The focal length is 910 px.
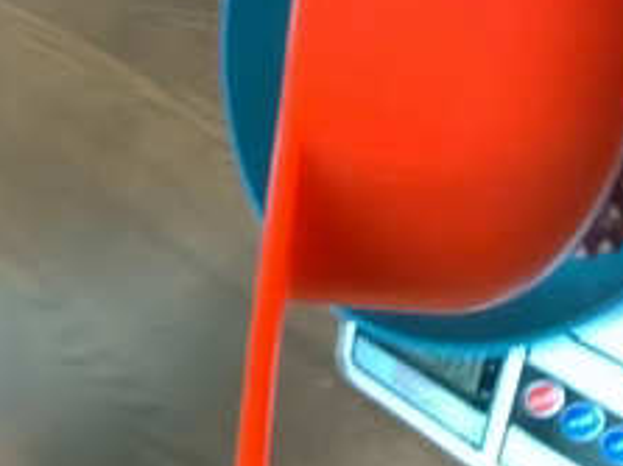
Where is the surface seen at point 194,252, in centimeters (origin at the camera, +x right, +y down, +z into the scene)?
(-6.0, 1.0, 45.7)

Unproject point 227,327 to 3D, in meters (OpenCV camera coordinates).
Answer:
(-0.041, 0.046, 0.437)

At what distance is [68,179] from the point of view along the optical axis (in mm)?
555

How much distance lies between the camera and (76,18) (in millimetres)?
548

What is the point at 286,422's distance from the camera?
1.328ft

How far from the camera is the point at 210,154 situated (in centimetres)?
44.8

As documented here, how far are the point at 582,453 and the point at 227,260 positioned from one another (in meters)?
0.207

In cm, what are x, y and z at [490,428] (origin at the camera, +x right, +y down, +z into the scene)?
(5.9, 6.6, 30.6)

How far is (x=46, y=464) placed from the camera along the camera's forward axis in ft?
1.883

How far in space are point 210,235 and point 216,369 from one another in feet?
0.217

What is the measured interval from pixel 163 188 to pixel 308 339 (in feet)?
0.441

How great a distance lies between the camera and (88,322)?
0.535 meters

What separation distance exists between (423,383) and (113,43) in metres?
0.294

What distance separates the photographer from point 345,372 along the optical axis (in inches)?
14.91

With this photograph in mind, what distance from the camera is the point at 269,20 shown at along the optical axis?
277mm

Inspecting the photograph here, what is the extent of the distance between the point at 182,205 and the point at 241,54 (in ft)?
0.659

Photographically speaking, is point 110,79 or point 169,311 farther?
point 110,79

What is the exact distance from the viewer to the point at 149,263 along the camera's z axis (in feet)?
1.599

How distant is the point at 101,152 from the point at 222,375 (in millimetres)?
165
